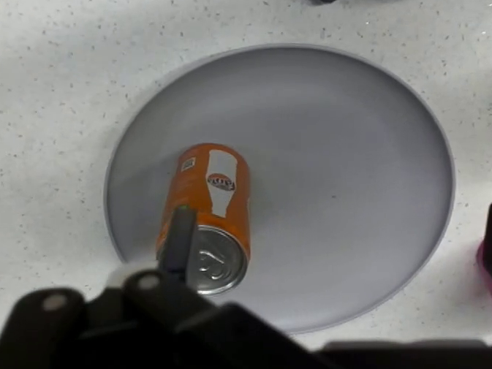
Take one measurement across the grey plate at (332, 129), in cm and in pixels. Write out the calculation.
Actual size ≈ 25.8 cm
Edges: (138, 113), (435, 246)
Size in pixels = √((435 - 138)² + (246 - 113)²) = 325 px
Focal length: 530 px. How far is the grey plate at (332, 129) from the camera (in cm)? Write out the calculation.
Distance = focal length · actual size / size in pixels = 530 · 25.8 / 325 = 42.1 cm
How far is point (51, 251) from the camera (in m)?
0.441
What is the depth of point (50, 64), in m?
0.360
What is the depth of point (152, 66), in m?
0.363
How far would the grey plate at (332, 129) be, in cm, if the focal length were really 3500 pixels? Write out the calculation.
Distance = focal length · actual size / size in pixels = 3500 · 25.8 / 325 = 277.8 cm
